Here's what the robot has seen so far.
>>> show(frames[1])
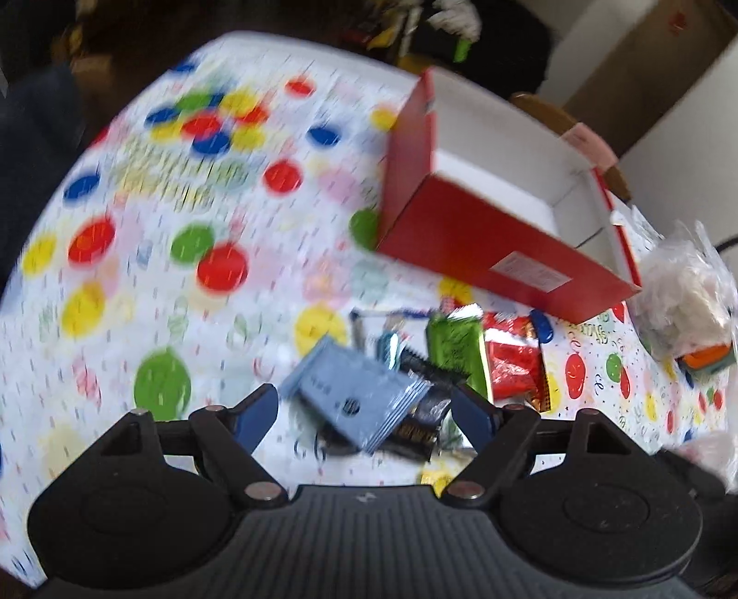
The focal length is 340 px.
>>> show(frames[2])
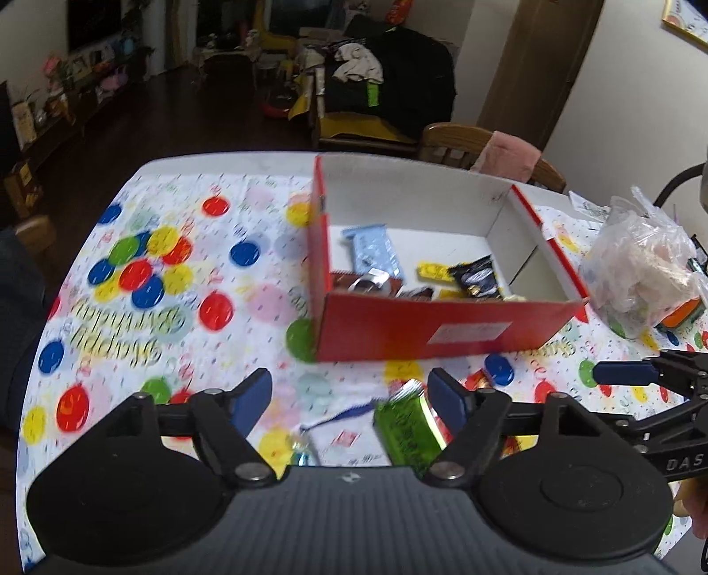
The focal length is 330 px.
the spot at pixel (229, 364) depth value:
11.7 inches.
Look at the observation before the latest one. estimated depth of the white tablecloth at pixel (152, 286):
9.1 inches.
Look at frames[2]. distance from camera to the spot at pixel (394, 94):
65.3 inches.
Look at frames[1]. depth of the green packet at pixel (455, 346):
10.7 inches.
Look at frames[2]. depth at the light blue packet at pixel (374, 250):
15.9 inches.
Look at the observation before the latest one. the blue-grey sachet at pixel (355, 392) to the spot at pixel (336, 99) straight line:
15.2 inches.
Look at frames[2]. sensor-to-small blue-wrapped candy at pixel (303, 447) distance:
10.3 inches.
